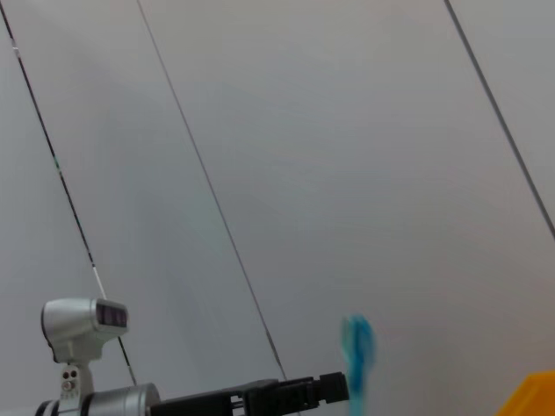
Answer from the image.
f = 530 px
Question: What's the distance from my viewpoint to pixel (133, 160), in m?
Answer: Roughly 0.882m.

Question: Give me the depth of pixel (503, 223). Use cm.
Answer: It's roughly 49.4cm from the lens.

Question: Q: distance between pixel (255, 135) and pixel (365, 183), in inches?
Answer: It comes to 6.8in.

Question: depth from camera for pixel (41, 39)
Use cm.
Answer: Looks like 99.8cm.

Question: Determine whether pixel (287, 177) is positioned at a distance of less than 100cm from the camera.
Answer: yep

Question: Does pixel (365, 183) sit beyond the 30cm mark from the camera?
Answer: yep

